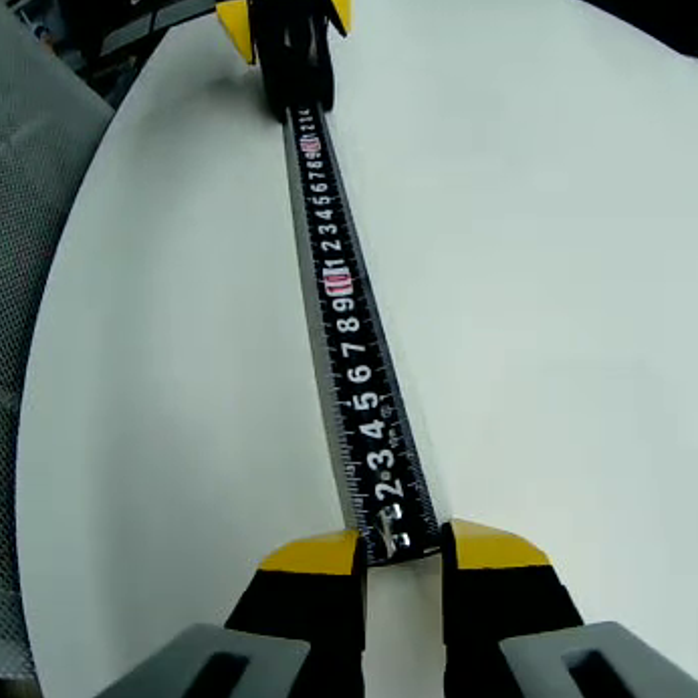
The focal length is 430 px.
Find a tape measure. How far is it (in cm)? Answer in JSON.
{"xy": [368, 428], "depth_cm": 13.5}
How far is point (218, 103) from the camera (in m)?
0.274
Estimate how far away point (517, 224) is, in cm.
18.8
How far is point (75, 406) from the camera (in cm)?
15.2
